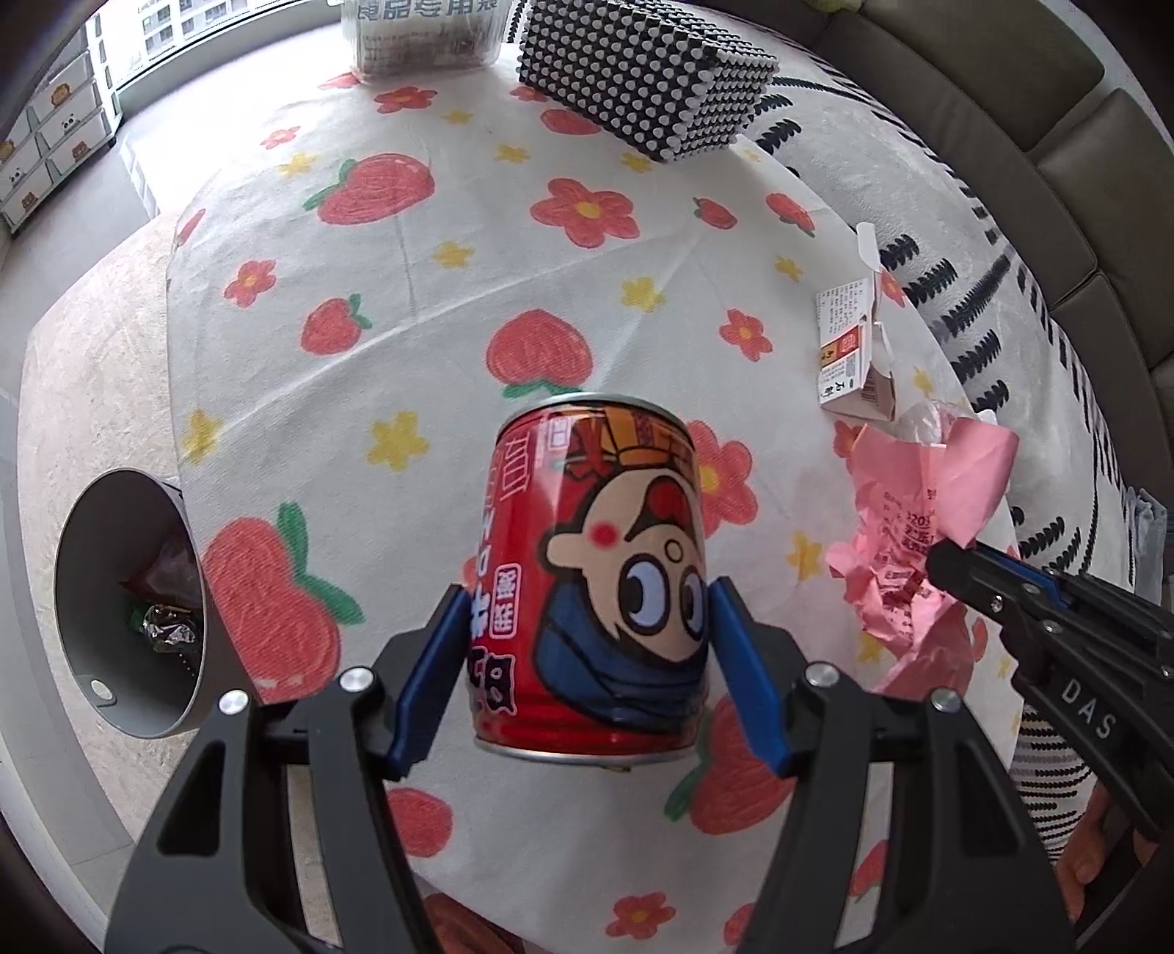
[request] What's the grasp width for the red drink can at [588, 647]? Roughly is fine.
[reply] I'd put it at 6 centimeters.
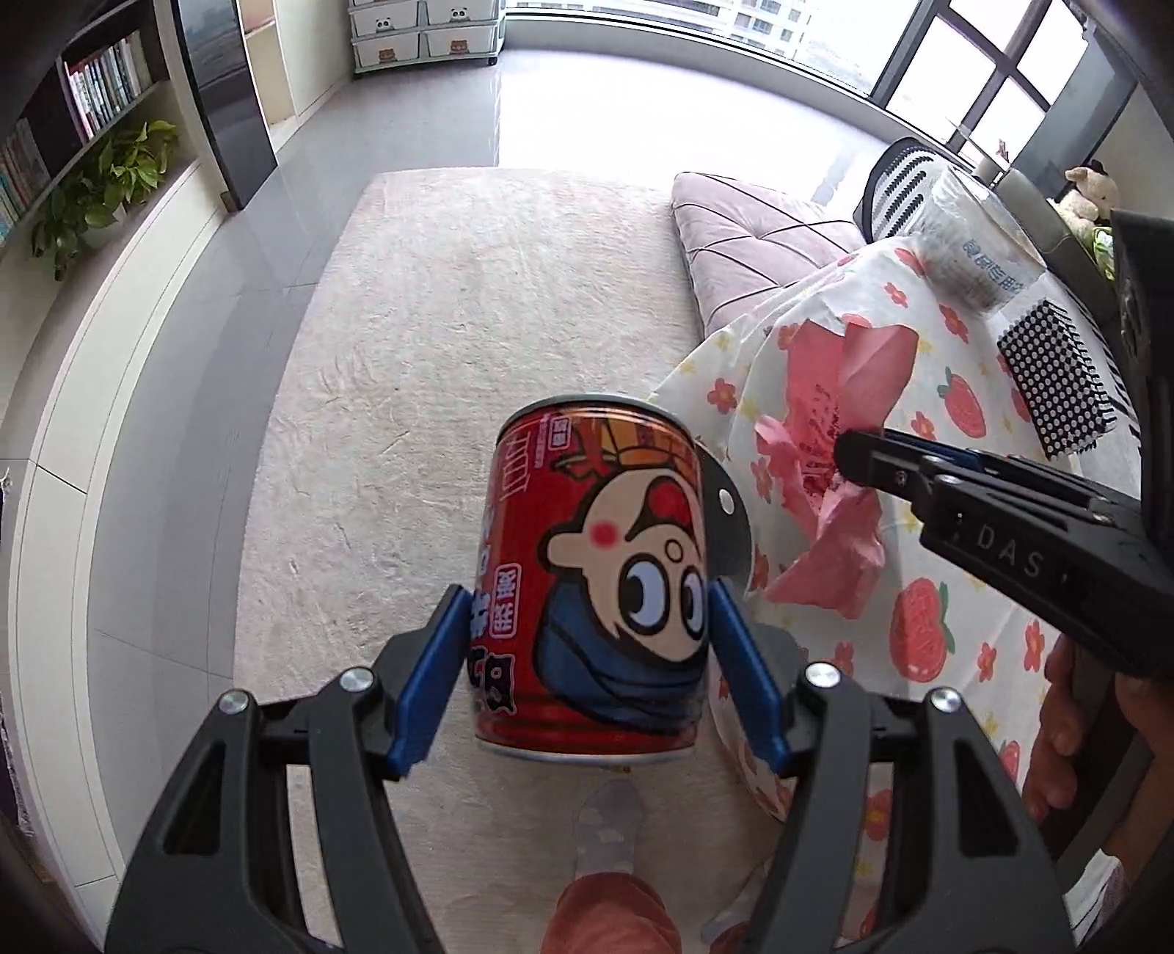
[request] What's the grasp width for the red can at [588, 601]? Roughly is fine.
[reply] I'd put it at 6 centimeters.
